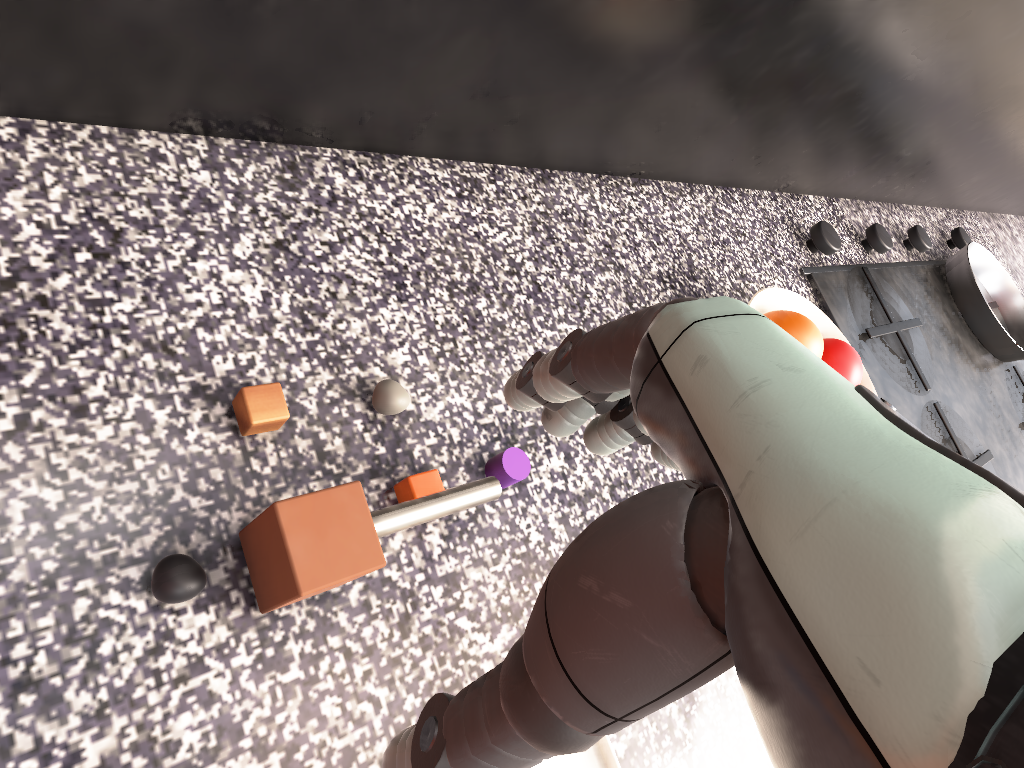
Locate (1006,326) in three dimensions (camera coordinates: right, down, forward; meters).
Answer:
(1.059, -0.123, 1.408)

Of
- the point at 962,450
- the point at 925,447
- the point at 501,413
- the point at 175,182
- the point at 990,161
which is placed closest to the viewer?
the point at 925,447

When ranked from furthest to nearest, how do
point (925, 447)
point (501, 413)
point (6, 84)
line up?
point (501, 413), point (6, 84), point (925, 447)

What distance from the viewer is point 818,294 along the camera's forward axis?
3.159ft

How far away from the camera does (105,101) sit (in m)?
0.426

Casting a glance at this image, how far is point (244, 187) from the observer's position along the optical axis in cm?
48.8

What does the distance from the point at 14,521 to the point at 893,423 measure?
395 millimetres

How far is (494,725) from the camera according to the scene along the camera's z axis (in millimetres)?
123

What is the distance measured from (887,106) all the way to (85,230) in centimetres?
94.3

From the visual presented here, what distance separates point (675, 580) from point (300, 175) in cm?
50.7

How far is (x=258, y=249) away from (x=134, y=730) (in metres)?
0.307

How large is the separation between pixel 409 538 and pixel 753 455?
1.272 feet

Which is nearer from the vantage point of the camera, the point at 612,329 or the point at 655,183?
the point at 612,329

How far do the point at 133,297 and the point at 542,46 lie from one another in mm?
358

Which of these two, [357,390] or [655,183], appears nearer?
[357,390]

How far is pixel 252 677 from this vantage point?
0.367m

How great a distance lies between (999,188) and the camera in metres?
1.569

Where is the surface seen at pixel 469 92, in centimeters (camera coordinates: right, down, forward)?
(-3.5, -24.2, 54.7)

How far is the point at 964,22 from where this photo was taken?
2.424 feet

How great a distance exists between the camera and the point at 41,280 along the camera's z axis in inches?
15.15

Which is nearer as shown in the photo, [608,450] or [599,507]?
[608,450]

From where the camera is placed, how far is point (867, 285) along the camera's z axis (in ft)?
3.496

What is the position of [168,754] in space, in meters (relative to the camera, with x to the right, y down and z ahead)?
(-0.174, 0.188, 0.333)
